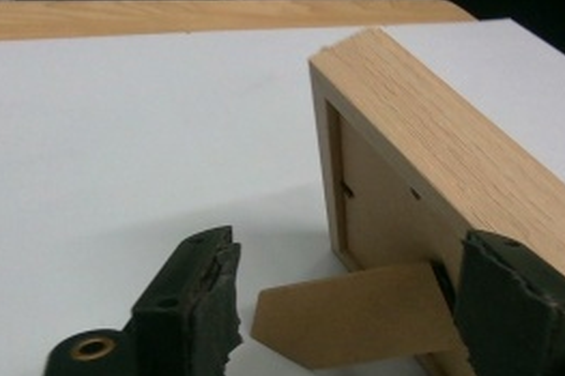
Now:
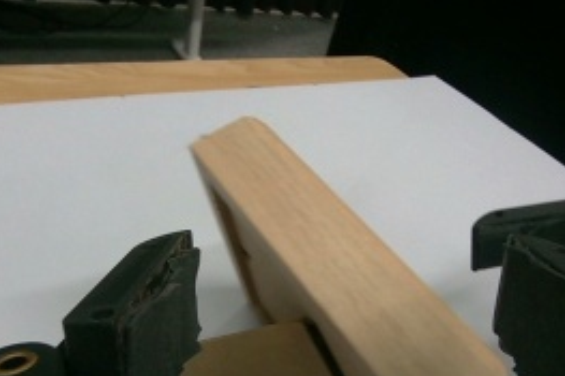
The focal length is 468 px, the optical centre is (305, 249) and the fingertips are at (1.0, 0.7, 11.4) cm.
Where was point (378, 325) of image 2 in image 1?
[556, 259]
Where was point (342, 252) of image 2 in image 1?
[504, 177]
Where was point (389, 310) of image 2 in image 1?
out of view
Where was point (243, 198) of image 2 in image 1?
[377, 115]
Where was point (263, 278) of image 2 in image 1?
[365, 218]
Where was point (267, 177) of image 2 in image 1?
[403, 93]
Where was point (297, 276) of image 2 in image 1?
[448, 202]
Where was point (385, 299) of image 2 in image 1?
[562, 231]
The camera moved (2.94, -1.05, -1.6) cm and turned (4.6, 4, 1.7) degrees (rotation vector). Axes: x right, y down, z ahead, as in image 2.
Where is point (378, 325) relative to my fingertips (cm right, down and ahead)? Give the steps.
Match in image 1: (556, 259)
Lens distortion: small
Without the rotation = (556, 259) rotated by (-4.6, -4, -1.7) degrees = (517, 289)
Parallax in x = 517 - 378 = 139 px
Pixels from centre = 517 - 305 = 212 px
Depth = (focal length × move right - pixels from centre × move ahead) / parallax = (468 × 2.94 - 212 × (-1.6)) / 139 = (1375.92 - (-339.2)) / 139 = 1715.12 / 139 = 12.3 cm
Right of the camera = (x - centre x) × depth / focal length = (378 - 305) × 12.3 / 468 = 1.9 cm
Down from the camera = (y - centre y) × depth / focal length = (325 - 249) × 12.3 / 468 = 2.0 cm
Offset = (right, down, depth) - fingertips = (1.9, 2.0, 12.3) - (1.0, 0.7, 11.4) = (0.9, 1.3, 0.9) cm
Between the fingers? maybe
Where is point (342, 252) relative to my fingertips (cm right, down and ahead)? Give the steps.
Match in image 1: (504, 177)
Lens distortion: small
Without the rotation = (504, 177) rotated by (-4.6, -4, -1.7) degrees = (463, 211)
Parallax in x = 463 - 342 = 121 px
Pixels from centre = 463 - 305 = 158 px
Depth = (focal length × move right - pixels from centre × move ahead) / parallax = (468 × 2.94 - 158 × (-1.6)) / 121 = (1375.92 - (-252.8)) / 121 = 1628.72 / 121 = 13.5 cm
Right of the camera = (x - centre x) × depth / focal length = (342 - 305) × 13.5 / 468 = 1.1 cm
Down from the camera = (y - centre y) × depth / focal length = (252 - 249) × 13.5 / 468 = 0.1 cm
Offset = (right, down, depth) - fingertips = (1.1, 0.1, 13.5) - (1.0, 0.7, 11.4) = (0.1, -0.6, 2.1) cm
Between the fingers? no
